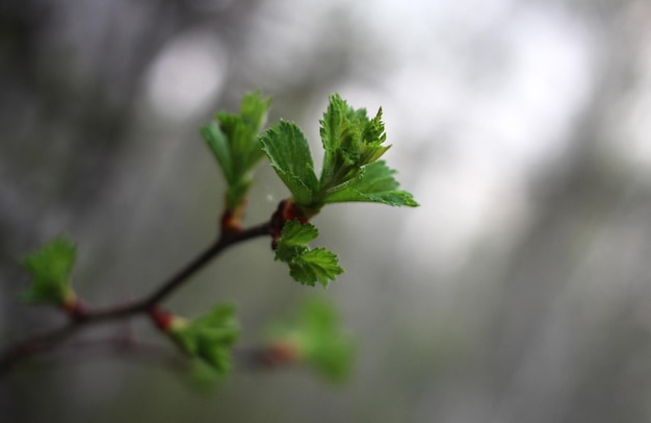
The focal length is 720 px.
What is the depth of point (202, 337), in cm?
9.9
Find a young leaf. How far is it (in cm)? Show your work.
Position in the image: (237, 145)
Edges: (228, 208), (246, 94)
Apparent size = √((246 − 228)² + (208 − 94)²) = 115 px
Real size ≈ 1.4 cm
Distance from the camera = focal length × real size ÷ apparent size = 720 × 1.4 ÷ 115 = 8.8 cm
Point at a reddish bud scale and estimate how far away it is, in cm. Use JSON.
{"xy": [284, 217], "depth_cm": 7.9}
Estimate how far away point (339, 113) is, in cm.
7.4
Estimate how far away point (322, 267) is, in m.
0.075
